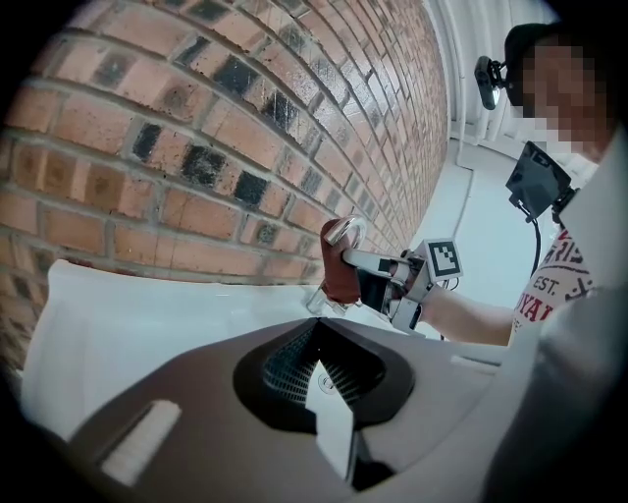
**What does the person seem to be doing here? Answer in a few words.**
Possibly wiping a metal fixture

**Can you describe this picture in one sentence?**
A fisheye view shows a person in a printed white shirt using a hand-held device with a square black-and-white marker to hold a reddish-brown item near a curved metal object, beside a brick wall and a white surface.

**which is nearer, point (343, 266) or point (385, 192)**
Point (343, 266).

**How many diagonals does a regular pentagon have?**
A regular pentagon has five diagonals.

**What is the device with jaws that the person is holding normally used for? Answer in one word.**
Gripping

